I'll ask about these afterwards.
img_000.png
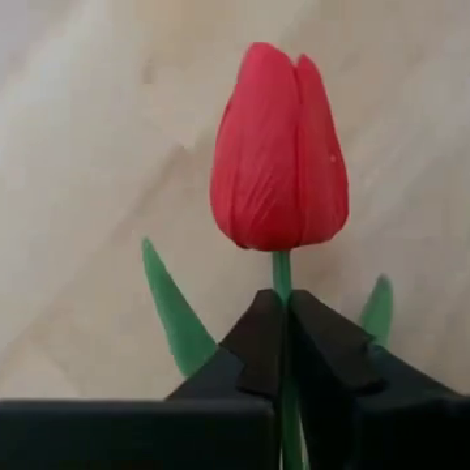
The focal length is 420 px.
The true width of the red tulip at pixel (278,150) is 3 cm.
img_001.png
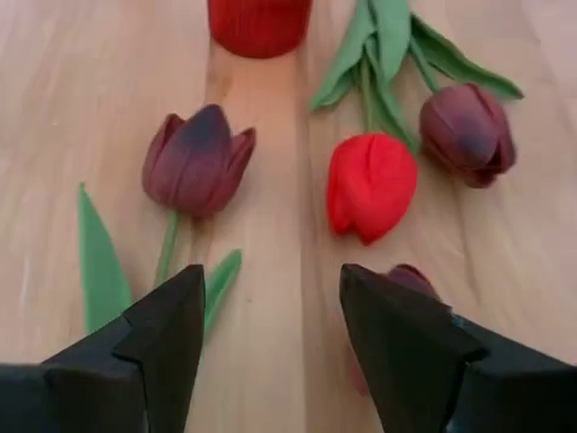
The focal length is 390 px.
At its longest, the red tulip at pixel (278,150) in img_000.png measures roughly 5 cm.
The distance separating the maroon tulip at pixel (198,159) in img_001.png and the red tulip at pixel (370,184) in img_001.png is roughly 7 cm.
